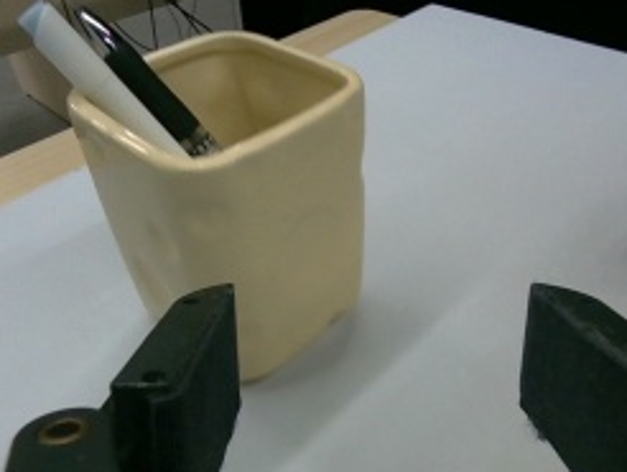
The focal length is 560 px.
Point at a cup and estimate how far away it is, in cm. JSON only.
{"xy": [243, 210], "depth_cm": 16.8}
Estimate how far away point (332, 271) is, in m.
0.223
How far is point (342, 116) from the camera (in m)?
0.180
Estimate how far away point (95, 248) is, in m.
0.305
